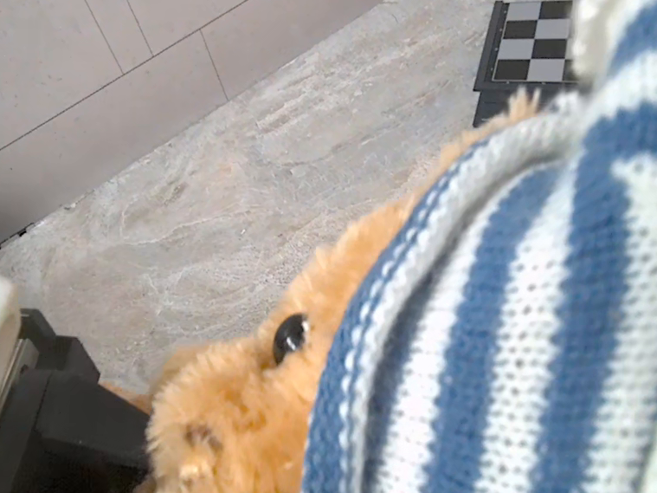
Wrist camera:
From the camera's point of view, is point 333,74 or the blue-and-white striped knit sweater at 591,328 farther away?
The farther one is point 333,74.
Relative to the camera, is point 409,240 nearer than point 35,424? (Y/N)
Y
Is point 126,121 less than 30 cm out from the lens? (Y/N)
N
